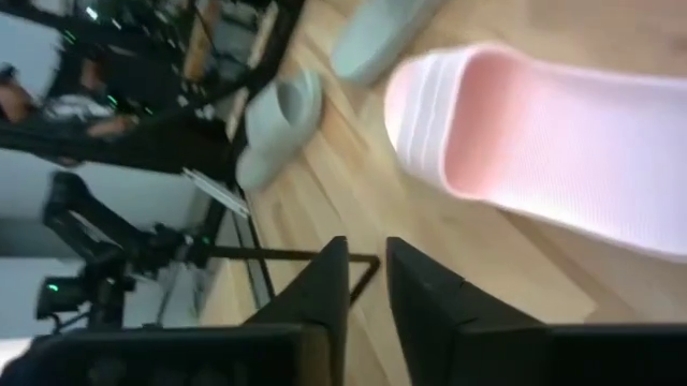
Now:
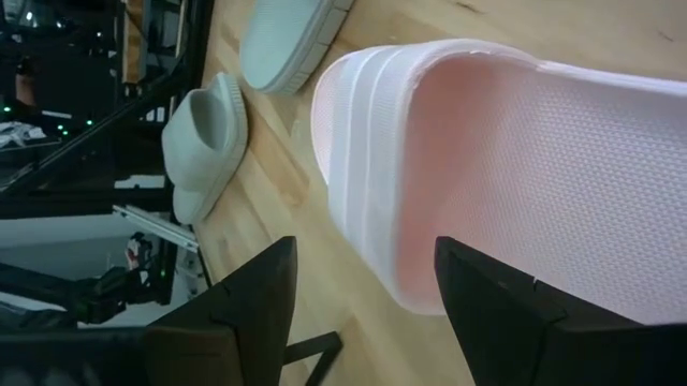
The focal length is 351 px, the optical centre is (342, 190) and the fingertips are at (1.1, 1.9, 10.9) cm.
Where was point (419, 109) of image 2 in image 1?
[463, 89]
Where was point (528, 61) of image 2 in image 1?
[526, 60]
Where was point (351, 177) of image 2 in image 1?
[416, 128]
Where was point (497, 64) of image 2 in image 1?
[507, 62]
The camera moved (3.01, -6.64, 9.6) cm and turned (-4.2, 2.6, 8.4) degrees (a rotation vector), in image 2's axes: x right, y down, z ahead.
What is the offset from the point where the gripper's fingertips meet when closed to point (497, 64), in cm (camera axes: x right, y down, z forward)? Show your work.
Same point in image 1: (507, 62)
Lens distortion: small
Corrected for the turn = (507, 62) rotated by (4.2, -2.6, -8.4) degrees = (471, 13)
Shift in y = 13 − 64 = -51 px
Pixels from centre = 13 − 190 = -177 px
Depth = (focal length × move down − pixels from centre × move ahead) / shift = (351 × (-6.64) − (-177) × 9.6) / (-51) = (-2330.64 − (-1699.2)) / (-51) = -631.44 / (-51) = 12.4 cm
Right of the camera = (x − centre x) × depth / focal length = (497 − 342) × 12.4 / 351 = 5.5 cm
Down from the camera = (y − centre y) × depth / focal length = (64 − 190) × 12.4 / 351 = -4.5 cm
From the fingertips = (right, down, depth) − fingertips = (5.5, -4.5, 12.4) − (1.1, 1.9, 10.9) = (4.4, -6.4, 1.5) cm
Would the fingertips close on that exact spot? no
